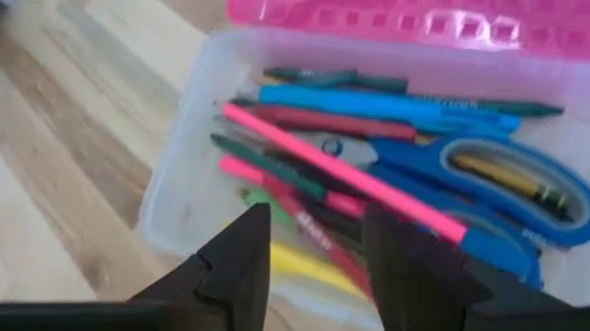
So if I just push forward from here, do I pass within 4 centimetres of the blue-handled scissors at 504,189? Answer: No.
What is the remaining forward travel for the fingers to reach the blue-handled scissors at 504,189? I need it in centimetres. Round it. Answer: 6 centimetres.
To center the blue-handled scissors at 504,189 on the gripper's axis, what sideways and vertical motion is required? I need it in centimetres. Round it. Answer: Right by 9 centimetres, down by 2 centimetres.
